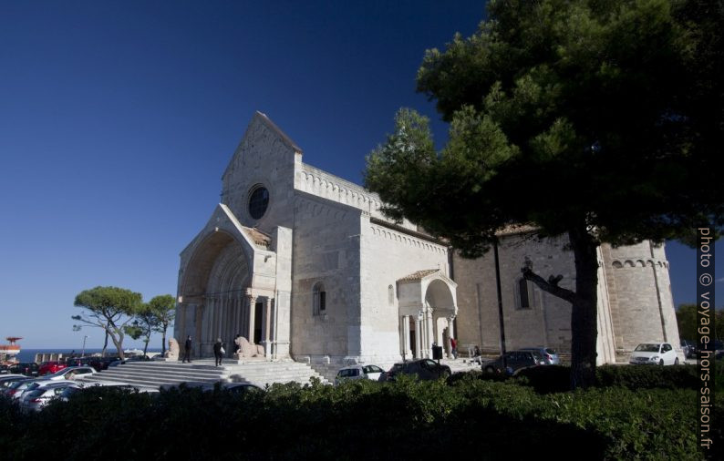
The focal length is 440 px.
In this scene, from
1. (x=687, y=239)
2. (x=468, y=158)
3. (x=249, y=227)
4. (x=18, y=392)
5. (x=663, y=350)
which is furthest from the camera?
(x=249, y=227)

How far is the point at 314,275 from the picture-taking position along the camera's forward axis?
2270 cm

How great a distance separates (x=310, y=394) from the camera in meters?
8.67

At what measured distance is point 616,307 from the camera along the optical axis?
2539 centimetres

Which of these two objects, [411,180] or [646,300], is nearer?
[411,180]

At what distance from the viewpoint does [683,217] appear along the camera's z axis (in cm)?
988

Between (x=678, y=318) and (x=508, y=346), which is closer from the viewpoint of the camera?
(x=508, y=346)

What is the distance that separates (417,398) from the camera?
7691 mm

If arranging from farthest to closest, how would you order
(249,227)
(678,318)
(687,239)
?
1. (678,318)
2. (249,227)
3. (687,239)

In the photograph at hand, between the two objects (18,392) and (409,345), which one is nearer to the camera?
(18,392)

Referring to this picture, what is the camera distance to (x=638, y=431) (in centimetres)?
495

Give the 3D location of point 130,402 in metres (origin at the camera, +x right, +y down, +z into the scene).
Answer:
(-3.60, 2.67, 6.88)

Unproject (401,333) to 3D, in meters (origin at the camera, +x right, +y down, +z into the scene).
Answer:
(2.07, 5.41, 23.09)

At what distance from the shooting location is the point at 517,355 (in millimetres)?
20078

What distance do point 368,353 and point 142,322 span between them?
143 feet

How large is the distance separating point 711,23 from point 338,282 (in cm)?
1687

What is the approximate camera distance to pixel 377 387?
8891 millimetres

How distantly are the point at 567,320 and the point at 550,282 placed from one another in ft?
45.7

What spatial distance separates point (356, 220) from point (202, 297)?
10.9 m

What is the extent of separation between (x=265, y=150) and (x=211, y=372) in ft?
44.7

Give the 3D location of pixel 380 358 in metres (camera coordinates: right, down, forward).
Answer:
(0.88, 6.06, 20.92)

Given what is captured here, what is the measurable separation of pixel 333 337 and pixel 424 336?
205 inches

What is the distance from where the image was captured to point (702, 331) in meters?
5.71
